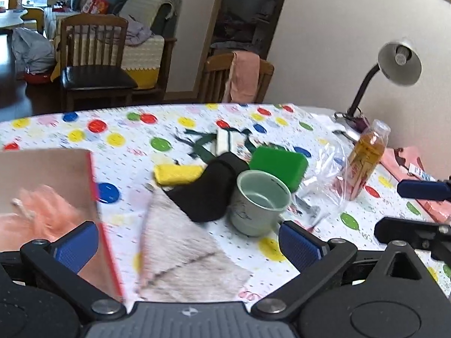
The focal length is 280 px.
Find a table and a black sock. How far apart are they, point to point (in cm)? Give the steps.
Table: at (124, 150), depth: about 52.6 cm
Black sock: at (207, 188), depth: about 40.1 cm
Difference in the image plane: about 15.9 cm
Depth difference = 52.6 - 40.1 = 12.5 cm
Distance = sqrt(difference in the image plane^2 + depth difference^2) = sqrt(15.9^2 + 12.5^2) = 20.2 cm
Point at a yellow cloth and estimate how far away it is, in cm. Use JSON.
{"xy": [177, 174], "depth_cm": 47.0}
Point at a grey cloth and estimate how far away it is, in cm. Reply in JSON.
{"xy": [184, 252], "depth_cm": 34.8}
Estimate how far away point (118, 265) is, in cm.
33.3
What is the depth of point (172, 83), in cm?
232.8
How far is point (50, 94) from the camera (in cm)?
209.8
